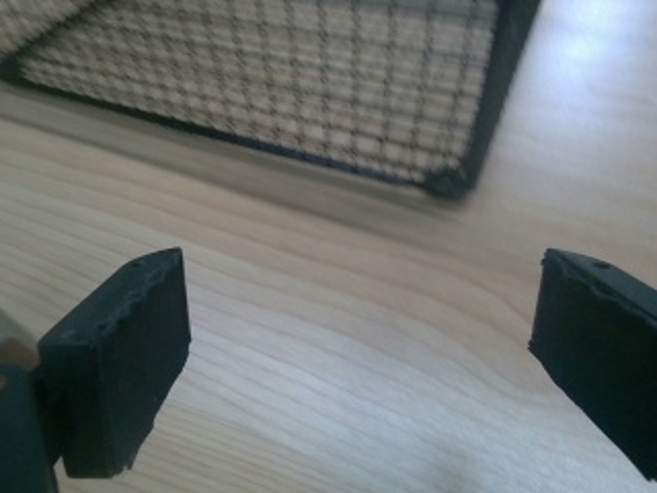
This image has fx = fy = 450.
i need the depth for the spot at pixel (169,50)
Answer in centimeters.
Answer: 30.2 centimeters
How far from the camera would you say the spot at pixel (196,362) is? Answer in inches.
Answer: 6.4 inches
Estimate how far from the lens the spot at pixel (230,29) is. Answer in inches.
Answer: 12.4 inches
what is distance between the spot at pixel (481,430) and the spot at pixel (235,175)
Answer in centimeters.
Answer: 15.6 centimeters
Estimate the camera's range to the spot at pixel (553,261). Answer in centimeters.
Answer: 8.7 centimeters
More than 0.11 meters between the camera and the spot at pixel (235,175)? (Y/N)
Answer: Y
